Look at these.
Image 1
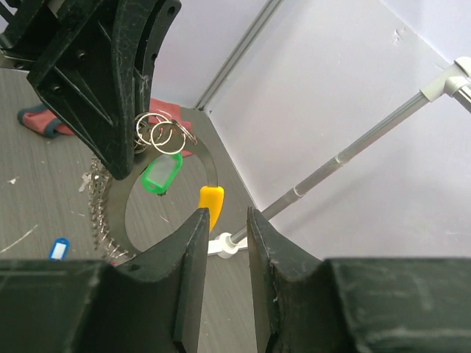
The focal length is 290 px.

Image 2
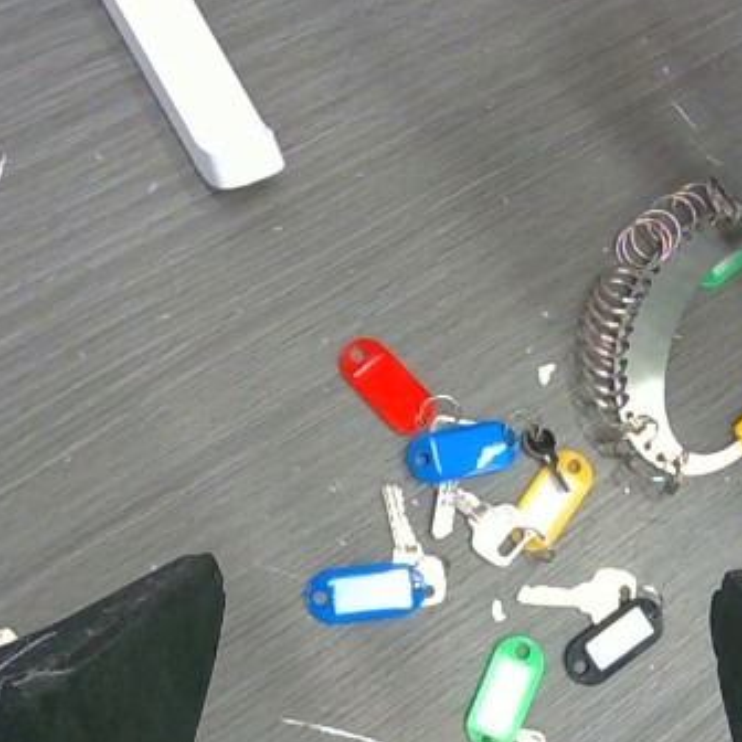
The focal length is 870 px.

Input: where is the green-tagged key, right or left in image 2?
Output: right
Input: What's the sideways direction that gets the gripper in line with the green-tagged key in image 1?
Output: left
